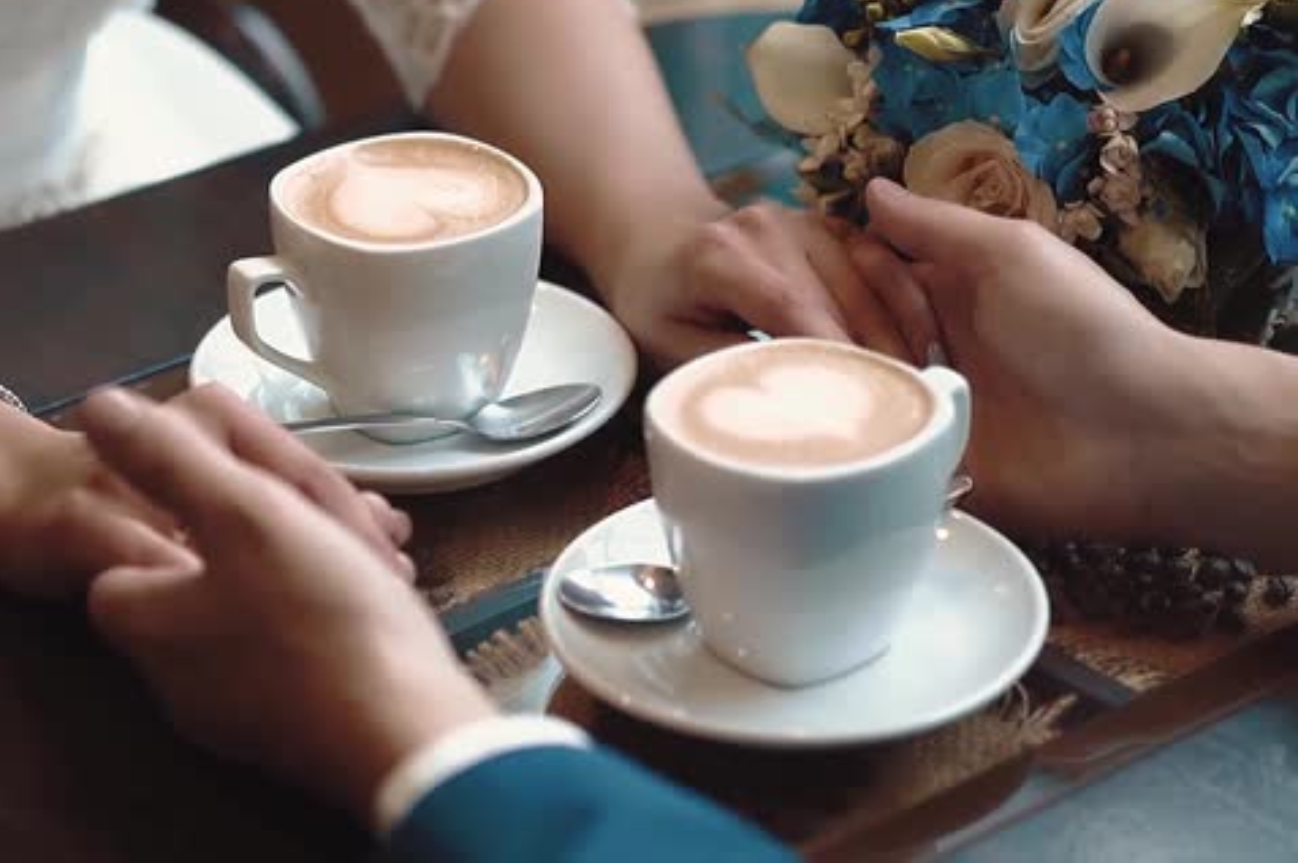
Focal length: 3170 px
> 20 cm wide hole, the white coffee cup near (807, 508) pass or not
Yes.
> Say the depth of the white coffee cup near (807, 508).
Its depth is about 89.3 cm.
